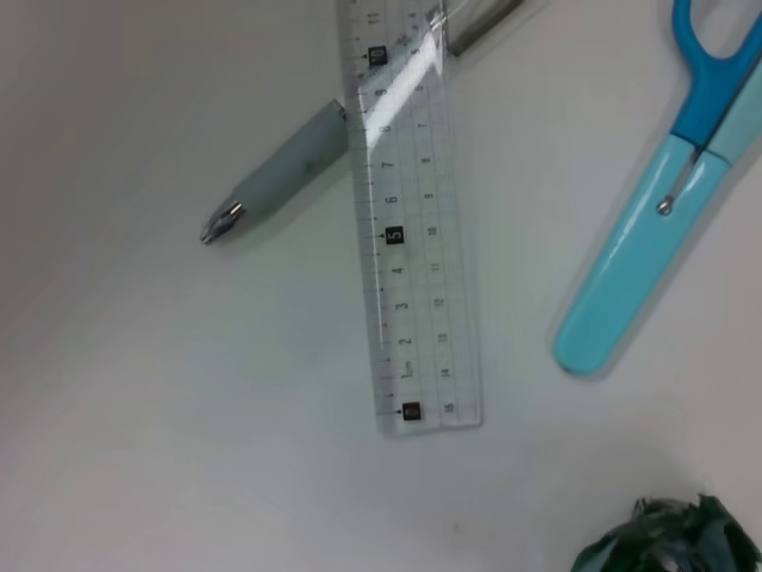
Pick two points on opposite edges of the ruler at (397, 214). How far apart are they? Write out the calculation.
Physical size: about 2.8 cm
Edges: (357, 219), (457, 209)
Apparent size = sqrt((457 - 357)^2 + (219 - 209)^2) = 100 px
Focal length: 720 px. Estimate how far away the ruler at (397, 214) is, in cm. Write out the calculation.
Depth = focal length * physical size / apparent size = 720 * 2.8 / 100 = 20.2 cm
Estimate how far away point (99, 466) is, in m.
0.213
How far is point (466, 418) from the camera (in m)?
0.200
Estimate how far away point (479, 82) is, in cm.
20.7
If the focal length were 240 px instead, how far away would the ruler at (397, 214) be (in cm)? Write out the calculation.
Depth = focal length * physical size / apparent size = 240 * 2.8 / 100 = 6.7 cm
